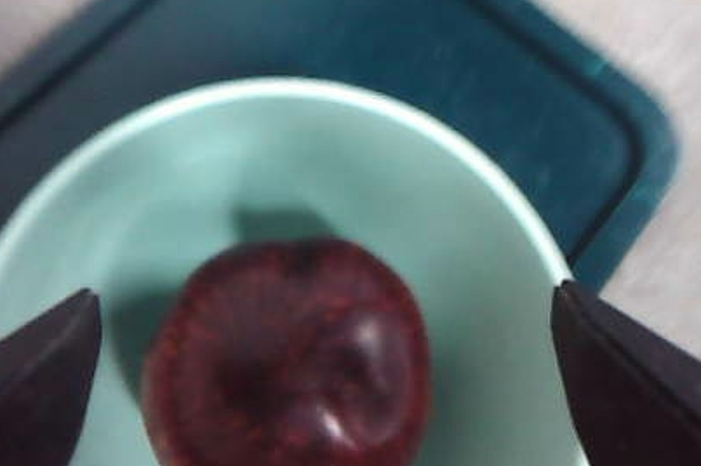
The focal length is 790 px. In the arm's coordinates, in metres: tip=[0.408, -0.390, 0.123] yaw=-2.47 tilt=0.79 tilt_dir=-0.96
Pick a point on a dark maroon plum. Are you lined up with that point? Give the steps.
Dark maroon plum: pixel (287, 381)
Where the gripper would land, going straight down: (325, 340)
Gap right in the picture: about -0.007 m
Gap up in the picture: about -0.007 m
Picture right, in the arm's axes = (cos(yaw), sin(yaw)) = (cos(-2.47), sin(-2.47)) = (-0.783, -0.622)
Picture up, in the arm's axes = (-sin(yaw), cos(yaw)) = (0.622, -0.783)
Move = gap right * picture right + gap up * picture up = -0.007 * (-0.783, -0.622) + (-0.007) * (0.622, -0.783) = (0.001, 0.010) m
New position = tip + move = (0.408, -0.390) + (0.001, 0.010) = (0.409, -0.380) m
Length of the move = sqrt(0.001^2 + 0.010^2) = 0.010 m
Lined up (within 0.02 m)? 0.010 < 0.02, so yes
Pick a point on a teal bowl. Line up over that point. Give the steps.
Teal bowl: pixel (456, 186)
Where the gripper would land, going straight down: (325, 340)
Gap right in the picture: about 0.031 m
Gap up in the picture: about 0.036 m
Picture right, in the arm's axes = (cos(yaw), sin(yaw)) = (cos(-2.47), sin(-2.47)) = (-0.783, -0.622)
Picture up, in the arm's axes = (-sin(yaw), cos(yaw)) = (0.622, -0.783)
Move = gap right * picture right + gap up * picture up = 0.031 * (-0.783, -0.622) + 0.036 * (0.622, -0.783) = (-0.002, -0.047) m
New position = tip + move = (0.408, -0.390) + (-0.002, -0.047) = (0.406, -0.437) m
Length of the move = sqrt((-0.002)^2 + (-0.047)^2) = 0.047 m
Lined up already (within 0.02 m)? 0.047 >= 0.02, so no
